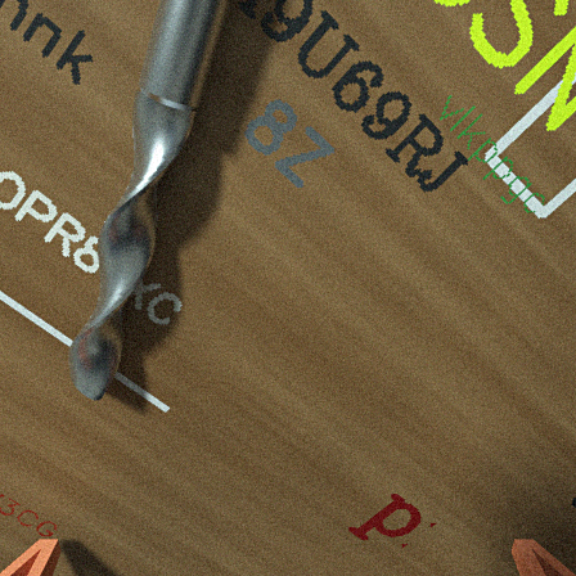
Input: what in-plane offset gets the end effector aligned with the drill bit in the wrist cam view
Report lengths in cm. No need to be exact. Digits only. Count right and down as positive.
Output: -2, -9
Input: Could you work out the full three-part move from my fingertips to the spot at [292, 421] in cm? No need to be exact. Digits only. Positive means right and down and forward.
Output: +0, -3, +1
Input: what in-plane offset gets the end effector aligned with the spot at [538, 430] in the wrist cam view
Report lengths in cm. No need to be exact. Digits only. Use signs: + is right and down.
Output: +5, -3
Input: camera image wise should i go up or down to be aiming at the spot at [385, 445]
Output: up
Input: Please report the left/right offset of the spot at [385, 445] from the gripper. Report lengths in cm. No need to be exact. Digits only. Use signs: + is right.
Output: +2
